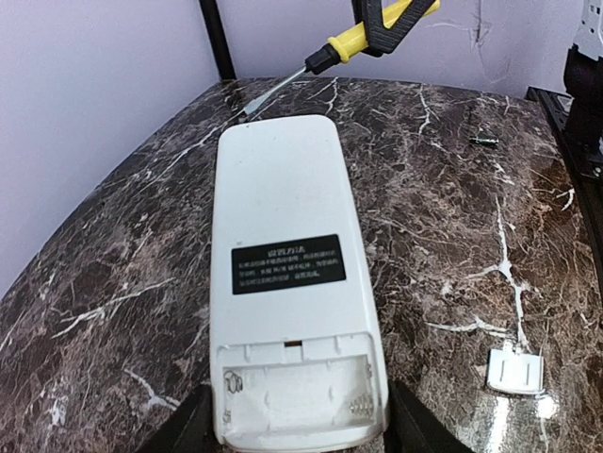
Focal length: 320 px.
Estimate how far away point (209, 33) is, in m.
0.691
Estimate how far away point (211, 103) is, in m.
0.622
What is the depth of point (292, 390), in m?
0.090
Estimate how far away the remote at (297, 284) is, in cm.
10.4
